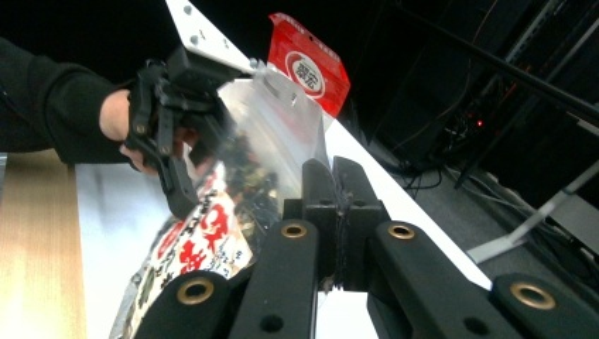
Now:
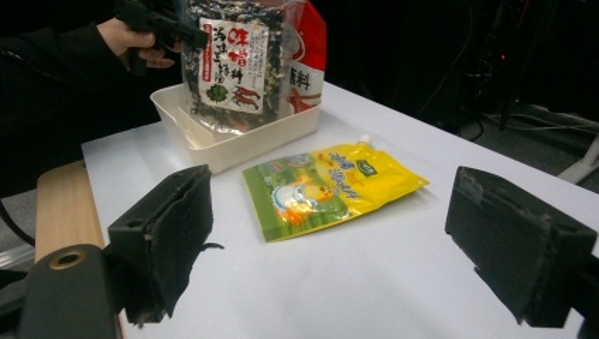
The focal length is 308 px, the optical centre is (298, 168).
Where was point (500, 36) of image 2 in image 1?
[484, 104]
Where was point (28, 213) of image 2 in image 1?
out of view
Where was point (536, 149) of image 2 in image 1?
[477, 213]
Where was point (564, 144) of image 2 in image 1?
[499, 217]
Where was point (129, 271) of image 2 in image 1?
on the gripper
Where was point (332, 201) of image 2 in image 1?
hidden
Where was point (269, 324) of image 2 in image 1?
out of view
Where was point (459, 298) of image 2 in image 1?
out of view
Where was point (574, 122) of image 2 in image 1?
[513, 200]
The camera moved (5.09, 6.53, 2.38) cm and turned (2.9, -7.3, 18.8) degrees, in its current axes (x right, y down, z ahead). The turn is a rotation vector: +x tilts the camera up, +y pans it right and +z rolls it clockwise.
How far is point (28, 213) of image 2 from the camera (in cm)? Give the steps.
Match in image 1: out of view, so can't triangulate
Depth ≈ 133.4 cm
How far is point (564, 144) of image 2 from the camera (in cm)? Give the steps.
Match in image 1: (499, 217)
Lens distortion: small
With the camera's turn undone = (499, 217) rotated by (-2.9, 7.3, -18.8) degrees = (569, 157)
Parallax in y = 157 − 144 = 13 px
Pixels from centre = 157 − 168 = -11 px
Depth = (focal length × move down − pixels from centre × move ahead) / parallax = (308 × 6.53 − (-11) × 2.38) / 13 = (2011.24 − (-26.18)) / 13 = 2037.42 / 13 = 156.7 cm
